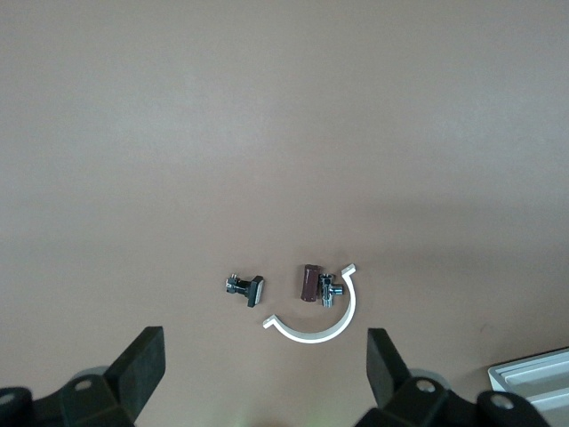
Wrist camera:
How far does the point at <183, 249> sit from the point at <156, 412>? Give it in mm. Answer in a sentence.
The distance of the point at <156, 412> from the point at <183, 249> is about 352 millimetres.
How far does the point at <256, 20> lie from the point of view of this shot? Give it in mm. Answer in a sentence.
By my estimate, the point at <256, 20> is 560 millimetres from the camera.
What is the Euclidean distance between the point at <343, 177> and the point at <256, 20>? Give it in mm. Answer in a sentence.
Taking depth into account, the point at <343, 177> and the point at <256, 20> are 295 millimetres apart.
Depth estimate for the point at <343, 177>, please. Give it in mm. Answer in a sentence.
In camera coordinates, the point at <343, 177> has a depth of 596 millimetres.
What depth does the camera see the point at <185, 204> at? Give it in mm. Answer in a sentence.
The point at <185, 204> has a depth from the camera of 618 millimetres.
